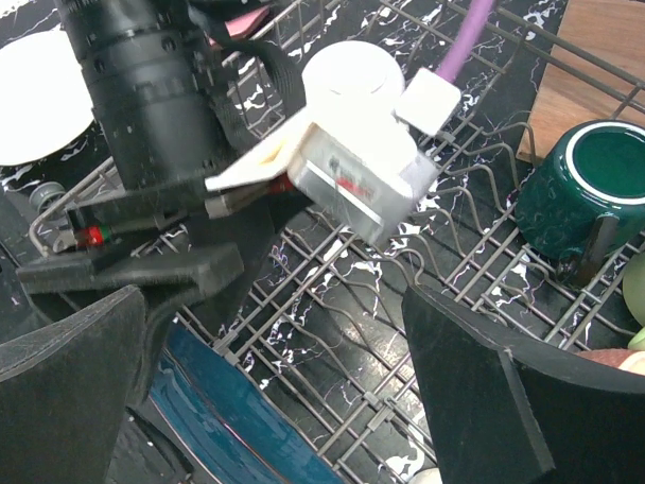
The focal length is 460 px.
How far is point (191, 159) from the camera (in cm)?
18.4
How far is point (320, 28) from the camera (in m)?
0.534
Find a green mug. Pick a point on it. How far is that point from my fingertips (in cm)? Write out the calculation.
Where the fingertips would meet: pixel (275, 293), depth ≈ 14.9 cm
Green mug: pixel (603, 184), depth ≈ 31.6 cm
Ahead = object depth − fingertip depth = 31.6 − 14.9 = 16.7 cm
Right of the fingertips ≈ 22.5 cm
Down from the fingertips ≈ -5.4 cm
Total distance = √(ahead² + right² + down²) = √(16.7² + 22.5² + (-5.4)²) = 28.5 cm
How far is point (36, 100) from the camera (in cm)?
53.8
